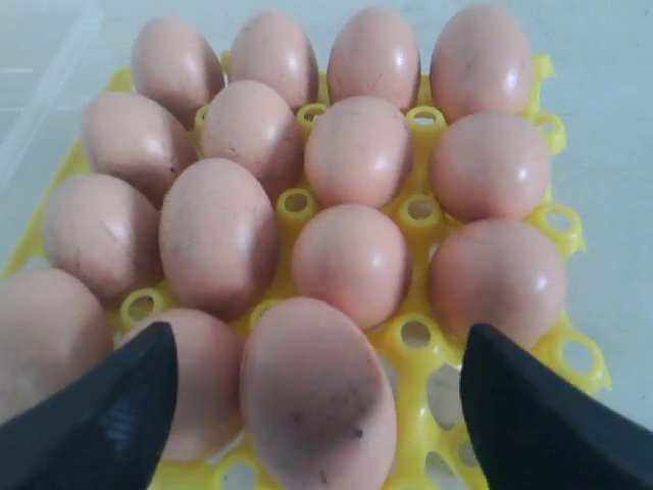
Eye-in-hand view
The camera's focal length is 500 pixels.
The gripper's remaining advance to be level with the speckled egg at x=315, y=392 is 0.6 cm.
